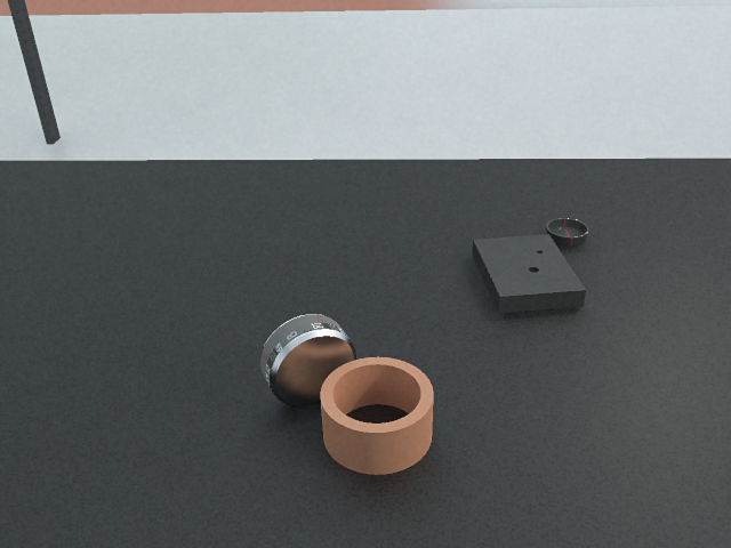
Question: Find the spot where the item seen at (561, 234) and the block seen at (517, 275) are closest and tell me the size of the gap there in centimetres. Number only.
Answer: 1.8

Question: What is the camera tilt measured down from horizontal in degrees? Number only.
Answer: 32

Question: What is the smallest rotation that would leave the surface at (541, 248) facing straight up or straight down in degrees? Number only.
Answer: 1

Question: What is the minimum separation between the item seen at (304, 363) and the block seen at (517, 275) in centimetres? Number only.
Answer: 19.6

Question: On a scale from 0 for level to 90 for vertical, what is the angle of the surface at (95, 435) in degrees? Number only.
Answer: 0

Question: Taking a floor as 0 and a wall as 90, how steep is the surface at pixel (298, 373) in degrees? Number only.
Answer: 90

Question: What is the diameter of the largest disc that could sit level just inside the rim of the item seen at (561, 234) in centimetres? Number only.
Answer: 4.9

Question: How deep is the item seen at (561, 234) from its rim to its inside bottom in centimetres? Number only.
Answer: 1.0

